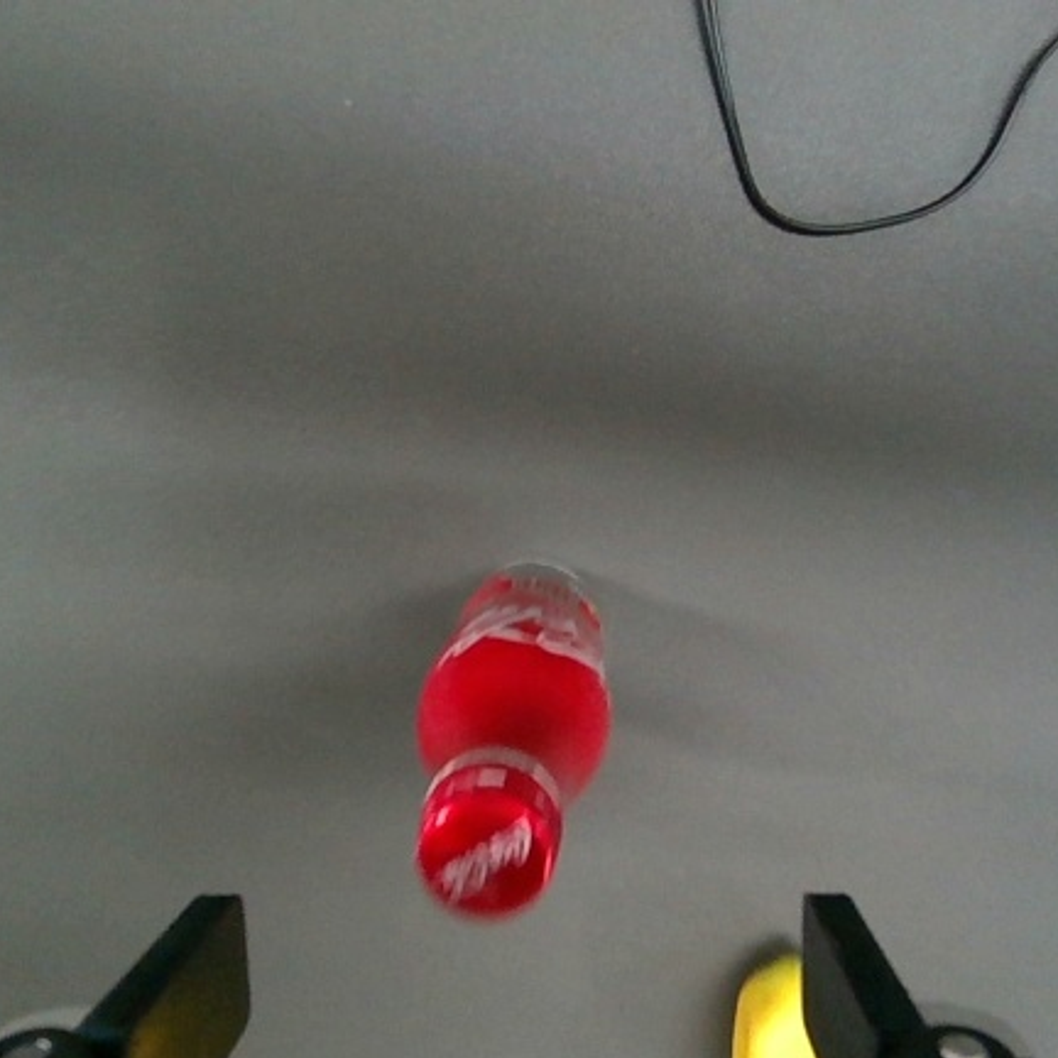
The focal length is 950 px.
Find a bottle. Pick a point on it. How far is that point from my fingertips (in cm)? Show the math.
Where the fingertips would meet: pixel (513, 912), depth ≈ 15.5 cm
Bottle: pixel (515, 704), depth ≈ 22.2 cm
Ahead = object depth − fingertip depth = 22.2 − 15.5 = 6.7 cm
Right of the fingertips ≈ -0.4 cm
Down from the fingertips ≈ -2.6 cm
Distance = √(ahead² + right² + down²) = √(6.7² + (-0.4)² + (-2.6)²) = 7.2 cm
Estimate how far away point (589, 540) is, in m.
0.35
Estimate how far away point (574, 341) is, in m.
0.34
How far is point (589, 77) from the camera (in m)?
0.32
